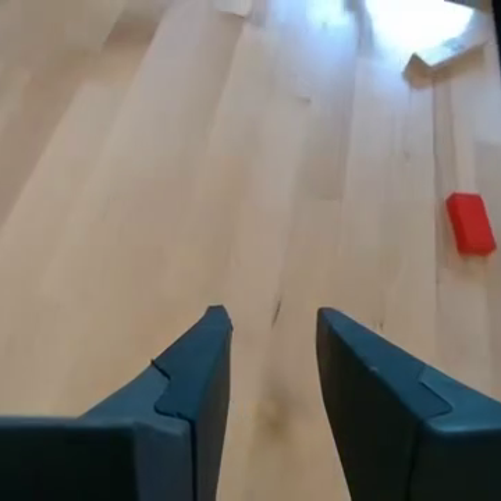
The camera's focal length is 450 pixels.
Prompt: The red block located at (x=476, y=244) — real length (centimeters)?
Response: Roughly 6.5 centimetres

Prompt: What is the depth value of the red block located at (x=476, y=244) (centimeters)?
Response: Roughly 42.4 centimetres

